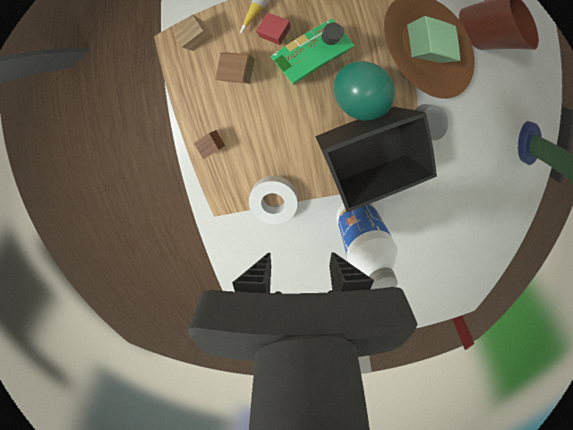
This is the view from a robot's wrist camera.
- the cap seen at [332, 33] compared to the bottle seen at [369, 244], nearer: The cap
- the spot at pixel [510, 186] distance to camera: 0.241 metres
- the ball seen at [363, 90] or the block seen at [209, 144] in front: The ball
